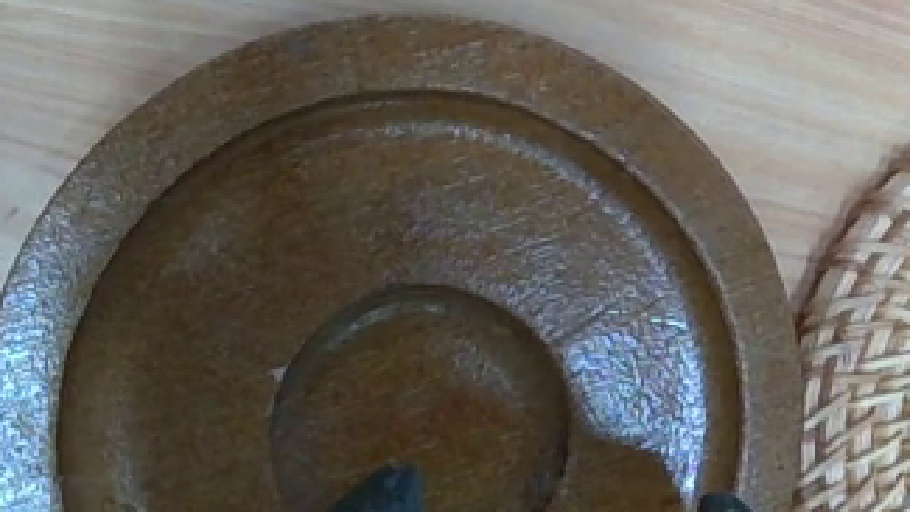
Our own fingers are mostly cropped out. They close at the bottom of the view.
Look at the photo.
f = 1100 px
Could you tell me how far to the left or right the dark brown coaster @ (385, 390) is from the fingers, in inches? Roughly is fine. Probably 1 in left.
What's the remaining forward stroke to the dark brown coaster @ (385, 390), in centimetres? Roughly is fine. Estimated 1 cm.
